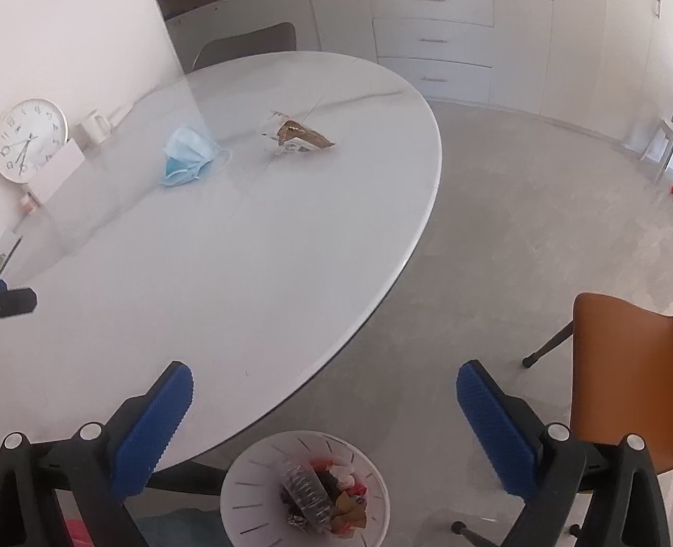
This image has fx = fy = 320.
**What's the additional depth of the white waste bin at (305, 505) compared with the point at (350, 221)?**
Approx. 4.7 inches.

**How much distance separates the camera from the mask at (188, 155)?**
Approx. 17.9 inches.

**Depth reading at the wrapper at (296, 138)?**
Approx. 16.3 inches.

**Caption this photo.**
A gripper's view of a pale table with a face mask and a crumpled wrapper on it, beside a basket of rubbish.

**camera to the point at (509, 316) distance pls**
Approx. 40.7 inches.

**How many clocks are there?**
There is one clock.

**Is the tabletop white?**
Yes, it's white.

